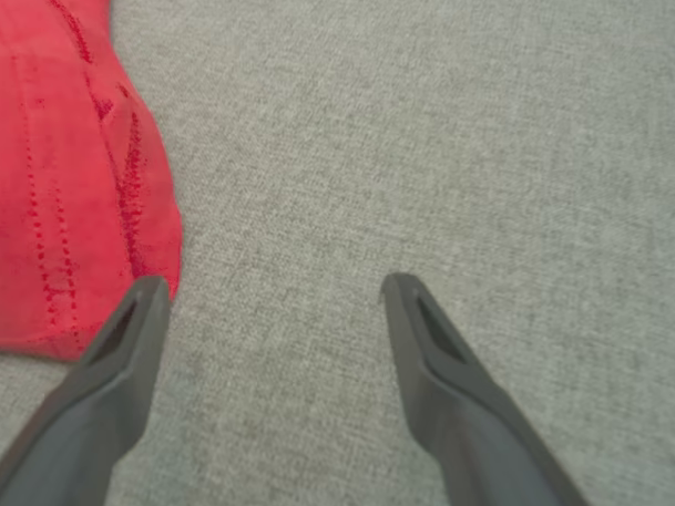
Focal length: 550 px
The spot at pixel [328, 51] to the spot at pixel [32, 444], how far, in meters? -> About 0.150m.
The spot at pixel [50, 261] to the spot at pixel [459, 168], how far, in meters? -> About 0.102m.
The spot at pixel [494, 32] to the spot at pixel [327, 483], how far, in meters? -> About 0.155m.
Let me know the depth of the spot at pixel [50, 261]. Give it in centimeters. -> About 10.6cm.
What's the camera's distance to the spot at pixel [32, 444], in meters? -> About 0.065m.
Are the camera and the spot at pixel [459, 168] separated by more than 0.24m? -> No.
